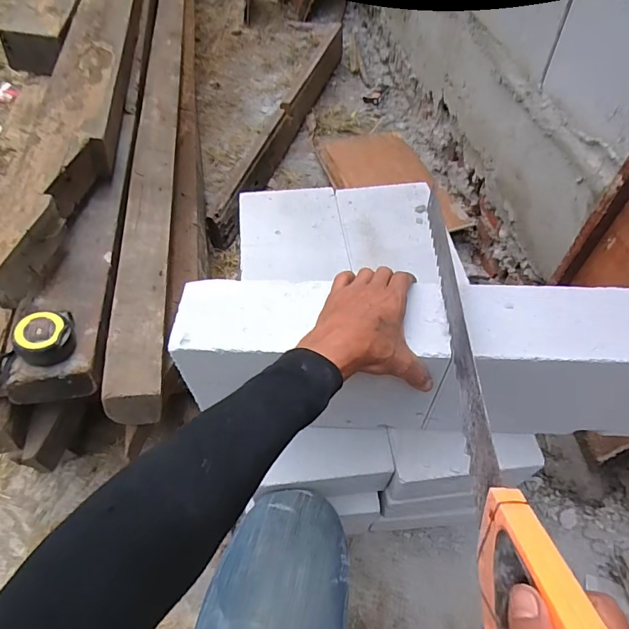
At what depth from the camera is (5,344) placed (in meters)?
0.57

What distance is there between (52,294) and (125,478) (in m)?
0.46

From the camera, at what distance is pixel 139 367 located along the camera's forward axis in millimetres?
586

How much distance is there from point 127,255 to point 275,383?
45.3 centimetres

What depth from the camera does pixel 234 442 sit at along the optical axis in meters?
0.31

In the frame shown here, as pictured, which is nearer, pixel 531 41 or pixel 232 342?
pixel 232 342

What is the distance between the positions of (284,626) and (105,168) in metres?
0.71

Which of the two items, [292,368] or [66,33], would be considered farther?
[66,33]

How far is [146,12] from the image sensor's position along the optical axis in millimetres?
1087

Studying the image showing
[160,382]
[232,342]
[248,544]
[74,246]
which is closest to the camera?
[232,342]

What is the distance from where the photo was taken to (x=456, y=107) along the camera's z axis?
106.5cm

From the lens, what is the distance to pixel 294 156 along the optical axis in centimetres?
132.7

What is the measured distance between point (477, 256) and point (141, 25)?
100.4 cm

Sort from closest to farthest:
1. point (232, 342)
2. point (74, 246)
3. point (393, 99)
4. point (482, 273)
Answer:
point (232, 342), point (74, 246), point (482, 273), point (393, 99)

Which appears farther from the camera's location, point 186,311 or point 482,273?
point 482,273

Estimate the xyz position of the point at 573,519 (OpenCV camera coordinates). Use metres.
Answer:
(0.452, 0.358, 0.758)

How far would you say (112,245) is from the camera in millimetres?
690

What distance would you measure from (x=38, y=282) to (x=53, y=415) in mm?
206

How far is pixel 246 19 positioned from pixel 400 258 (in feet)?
4.74

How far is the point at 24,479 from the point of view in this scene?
85.4 centimetres

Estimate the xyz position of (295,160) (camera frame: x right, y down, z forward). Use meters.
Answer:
(-0.058, -0.466, 1.316)

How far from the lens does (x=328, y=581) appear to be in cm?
48.2

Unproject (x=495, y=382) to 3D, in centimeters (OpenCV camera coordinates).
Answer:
(25.4, 9.6, 61.0)
